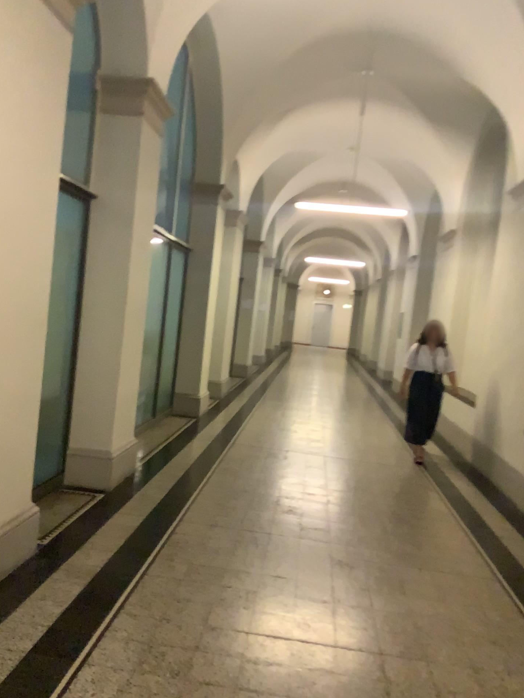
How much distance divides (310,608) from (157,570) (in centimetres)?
84

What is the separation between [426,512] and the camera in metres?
4.50

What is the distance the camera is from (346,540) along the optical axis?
382 centimetres

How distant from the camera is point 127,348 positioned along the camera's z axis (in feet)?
14.6

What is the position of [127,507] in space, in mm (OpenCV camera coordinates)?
(-923, 1085, 3975)

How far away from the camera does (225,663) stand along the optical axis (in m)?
2.38

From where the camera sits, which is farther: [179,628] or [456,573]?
[456,573]

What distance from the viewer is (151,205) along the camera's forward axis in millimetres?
4739

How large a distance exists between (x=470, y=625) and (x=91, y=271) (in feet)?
11.0

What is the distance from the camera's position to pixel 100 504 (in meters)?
4.02

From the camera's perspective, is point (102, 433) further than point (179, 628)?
Yes

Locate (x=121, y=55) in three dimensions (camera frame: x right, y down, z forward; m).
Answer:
(-1.03, -2.16, 4.21)

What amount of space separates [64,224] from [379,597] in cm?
327

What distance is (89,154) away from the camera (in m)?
4.28

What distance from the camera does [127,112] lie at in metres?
4.31

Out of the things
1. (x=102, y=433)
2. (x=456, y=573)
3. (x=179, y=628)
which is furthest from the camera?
(x=102, y=433)

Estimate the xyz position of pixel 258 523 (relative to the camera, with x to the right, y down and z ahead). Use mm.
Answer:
(-22, 1198, 3981)

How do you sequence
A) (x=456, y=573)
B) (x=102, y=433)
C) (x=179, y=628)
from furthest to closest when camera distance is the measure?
(x=102, y=433), (x=456, y=573), (x=179, y=628)

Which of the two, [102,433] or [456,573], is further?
[102,433]

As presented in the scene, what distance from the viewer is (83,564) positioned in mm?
3102

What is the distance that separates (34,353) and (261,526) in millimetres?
1919

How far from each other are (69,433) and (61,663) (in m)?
2.34

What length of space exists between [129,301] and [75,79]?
5.40 ft
